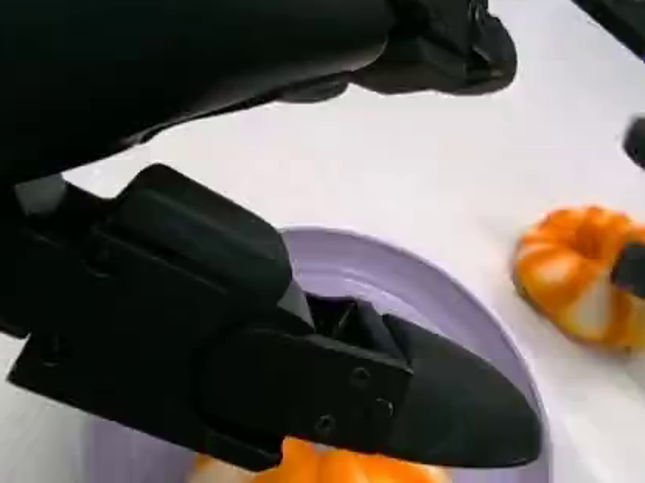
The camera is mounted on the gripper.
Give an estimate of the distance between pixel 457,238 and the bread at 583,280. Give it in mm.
85 mm

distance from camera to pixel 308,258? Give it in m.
0.302 m

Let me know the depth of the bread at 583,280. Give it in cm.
30.7 cm

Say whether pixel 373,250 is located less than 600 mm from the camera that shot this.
yes

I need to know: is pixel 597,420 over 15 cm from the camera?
yes

